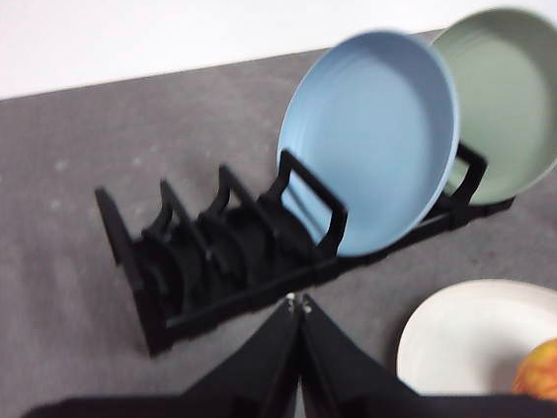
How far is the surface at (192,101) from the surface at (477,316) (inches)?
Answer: 19.5 inches
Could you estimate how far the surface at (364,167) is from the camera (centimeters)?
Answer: 41.4 centimeters
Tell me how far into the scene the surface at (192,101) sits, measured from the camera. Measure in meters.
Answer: 0.677 meters
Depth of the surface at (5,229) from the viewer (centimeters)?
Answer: 44.8 centimeters
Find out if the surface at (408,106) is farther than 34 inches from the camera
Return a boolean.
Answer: false
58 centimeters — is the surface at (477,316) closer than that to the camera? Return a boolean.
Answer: true
